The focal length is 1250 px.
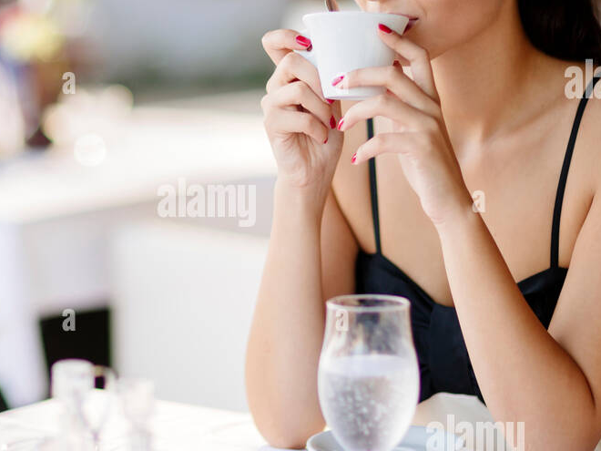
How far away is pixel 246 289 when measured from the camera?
226 cm

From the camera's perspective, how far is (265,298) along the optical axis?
1.52m

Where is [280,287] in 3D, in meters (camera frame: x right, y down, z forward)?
(-0.02, 0.07, 1.51)

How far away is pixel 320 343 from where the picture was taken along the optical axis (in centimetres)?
151

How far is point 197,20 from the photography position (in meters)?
11.5

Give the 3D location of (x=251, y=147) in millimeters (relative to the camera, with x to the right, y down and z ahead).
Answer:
(-129, -207, 3320)

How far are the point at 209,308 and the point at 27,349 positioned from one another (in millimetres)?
398

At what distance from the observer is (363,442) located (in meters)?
1.01

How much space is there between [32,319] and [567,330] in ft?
4.40

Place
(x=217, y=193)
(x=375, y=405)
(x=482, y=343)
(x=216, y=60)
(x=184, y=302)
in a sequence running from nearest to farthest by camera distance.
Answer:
1. (x=375, y=405)
2. (x=482, y=343)
3. (x=184, y=302)
4. (x=217, y=193)
5. (x=216, y=60)

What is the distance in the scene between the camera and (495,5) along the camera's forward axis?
163cm

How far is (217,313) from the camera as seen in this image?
2301 mm

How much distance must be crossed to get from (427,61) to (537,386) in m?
0.35

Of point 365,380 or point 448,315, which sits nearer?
point 365,380

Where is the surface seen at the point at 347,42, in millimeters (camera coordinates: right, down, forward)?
(46, -182, 1255)

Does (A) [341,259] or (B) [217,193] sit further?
(B) [217,193]

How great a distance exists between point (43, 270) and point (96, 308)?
0.20 metres

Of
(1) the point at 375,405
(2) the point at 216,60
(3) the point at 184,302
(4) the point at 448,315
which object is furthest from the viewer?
(2) the point at 216,60

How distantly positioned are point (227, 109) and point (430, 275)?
2827 mm

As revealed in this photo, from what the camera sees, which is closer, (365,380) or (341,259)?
(365,380)

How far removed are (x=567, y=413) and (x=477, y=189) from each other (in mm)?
475

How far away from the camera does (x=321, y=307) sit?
1.52 meters

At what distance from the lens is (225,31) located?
1145cm
